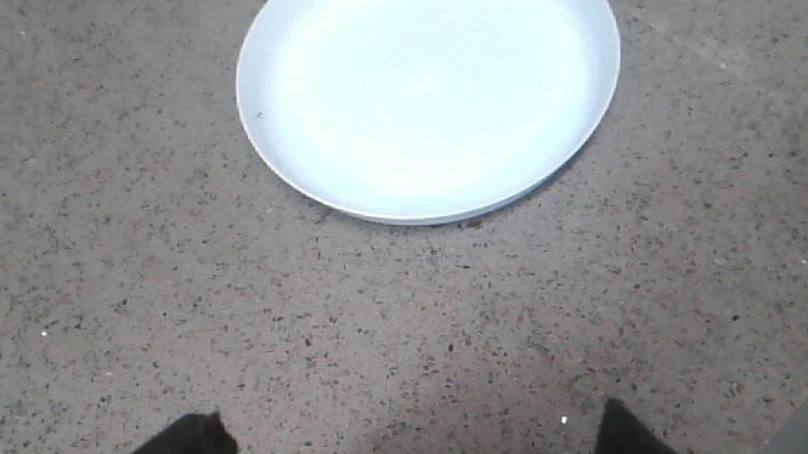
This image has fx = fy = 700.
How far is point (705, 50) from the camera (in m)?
0.344
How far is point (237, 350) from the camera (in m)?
0.306
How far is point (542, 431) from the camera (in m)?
0.276
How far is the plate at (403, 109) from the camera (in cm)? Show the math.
Real span ≈ 17.2 cm
Opposite edges: (239, 110), (605, 110)
Span in pixels = 605 − 239 = 366 px
Distance from the camera = focal length × real span / span in pixels = 700 × 17.2 / 366 = 32.9 cm
